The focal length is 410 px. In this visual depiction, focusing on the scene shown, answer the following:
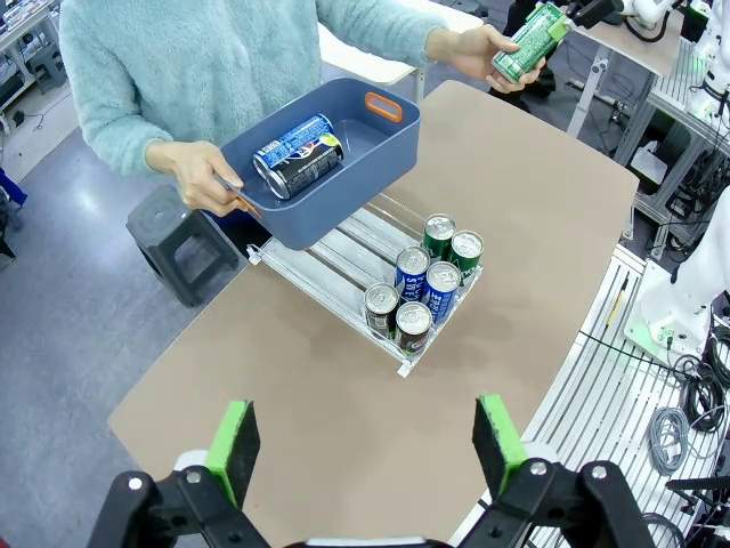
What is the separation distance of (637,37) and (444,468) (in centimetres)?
183.0

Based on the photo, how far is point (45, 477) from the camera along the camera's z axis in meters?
1.324

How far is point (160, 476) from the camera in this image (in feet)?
1.965

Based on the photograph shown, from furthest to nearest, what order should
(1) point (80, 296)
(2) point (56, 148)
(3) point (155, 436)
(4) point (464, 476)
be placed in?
(2) point (56, 148) → (1) point (80, 296) → (3) point (155, 436) → (4) point (464, 476)

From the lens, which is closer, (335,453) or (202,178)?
(202,178)

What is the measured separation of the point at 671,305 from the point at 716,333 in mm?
229

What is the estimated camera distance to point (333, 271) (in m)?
0.771

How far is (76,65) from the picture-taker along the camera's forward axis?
19.21 inches

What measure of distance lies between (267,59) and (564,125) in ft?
7.228

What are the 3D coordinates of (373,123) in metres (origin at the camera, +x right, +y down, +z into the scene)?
(0.013, -0.269, 0.687)

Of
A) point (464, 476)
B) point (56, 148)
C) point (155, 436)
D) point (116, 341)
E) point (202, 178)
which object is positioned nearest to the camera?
point (202, 178)

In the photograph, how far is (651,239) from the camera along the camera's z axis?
1.802m

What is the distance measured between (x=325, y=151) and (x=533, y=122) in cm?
64.8

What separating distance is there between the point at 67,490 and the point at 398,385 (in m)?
1.715

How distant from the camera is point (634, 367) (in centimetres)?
78.6

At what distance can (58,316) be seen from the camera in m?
1.739

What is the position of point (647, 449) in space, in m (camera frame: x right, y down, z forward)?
(0.619, 0.377, 0.696)

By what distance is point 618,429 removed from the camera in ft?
2.380

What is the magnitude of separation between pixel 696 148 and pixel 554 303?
1.362m

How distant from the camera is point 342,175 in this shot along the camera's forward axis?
541 millimetres

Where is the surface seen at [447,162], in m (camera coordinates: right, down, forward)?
(0.185, -0.260, 0.894)

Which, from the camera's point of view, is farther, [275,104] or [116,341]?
[116,341]

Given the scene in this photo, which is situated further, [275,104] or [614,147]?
[614,147]
